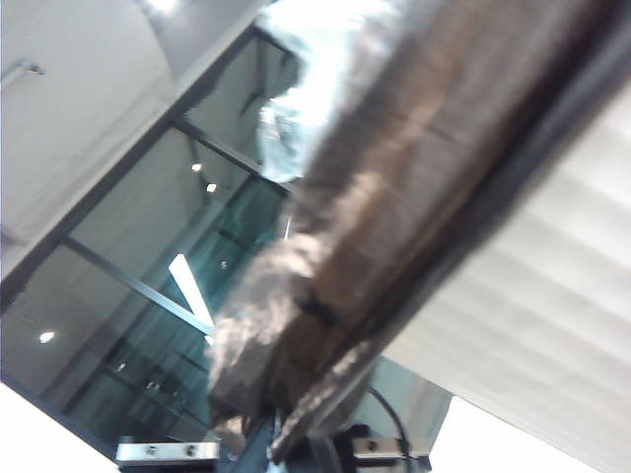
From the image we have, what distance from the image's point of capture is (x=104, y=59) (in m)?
2.268

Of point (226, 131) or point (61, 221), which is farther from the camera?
point (226, 131)

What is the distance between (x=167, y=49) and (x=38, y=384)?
2451 millimetres

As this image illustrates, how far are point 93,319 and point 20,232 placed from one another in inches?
43.23

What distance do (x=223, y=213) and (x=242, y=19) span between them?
149.3 cm

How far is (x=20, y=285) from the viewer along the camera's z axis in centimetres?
262.3

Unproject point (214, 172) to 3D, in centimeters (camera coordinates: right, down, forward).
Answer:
(-87.5, -51.0, 367.5)

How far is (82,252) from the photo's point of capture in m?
2.824

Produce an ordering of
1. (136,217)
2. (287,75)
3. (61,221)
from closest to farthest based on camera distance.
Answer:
(61,221) < (136,217) < (287,75)

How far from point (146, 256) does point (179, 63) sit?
1.512 metres

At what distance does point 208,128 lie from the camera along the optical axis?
3.369m

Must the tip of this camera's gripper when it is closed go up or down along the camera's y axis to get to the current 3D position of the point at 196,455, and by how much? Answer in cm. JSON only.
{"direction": "down", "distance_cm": 8.2}

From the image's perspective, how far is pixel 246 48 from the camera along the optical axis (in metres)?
3.289

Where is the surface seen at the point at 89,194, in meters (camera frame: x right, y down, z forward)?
(-1.398, -0.244, 2.716)

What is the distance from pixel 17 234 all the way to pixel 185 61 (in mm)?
1407

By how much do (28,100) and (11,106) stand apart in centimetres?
8.0

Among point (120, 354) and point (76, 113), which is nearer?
point (76, 113)

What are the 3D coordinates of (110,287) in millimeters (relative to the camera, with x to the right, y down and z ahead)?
(-1550, 385, 3319)

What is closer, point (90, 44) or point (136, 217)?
point (90, 44)

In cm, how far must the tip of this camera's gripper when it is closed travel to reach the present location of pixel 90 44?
251.6

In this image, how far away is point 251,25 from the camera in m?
3.150

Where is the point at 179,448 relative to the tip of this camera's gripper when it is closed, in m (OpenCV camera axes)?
(-0.068, 0.080, 0.151)

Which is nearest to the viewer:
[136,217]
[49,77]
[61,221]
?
[49,77]

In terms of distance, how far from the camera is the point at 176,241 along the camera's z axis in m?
3.759

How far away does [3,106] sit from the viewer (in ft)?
6.419

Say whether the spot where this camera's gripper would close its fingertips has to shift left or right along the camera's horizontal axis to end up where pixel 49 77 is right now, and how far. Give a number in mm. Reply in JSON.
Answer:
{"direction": "left", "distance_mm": 1242}

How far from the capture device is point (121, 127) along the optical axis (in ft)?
8.708
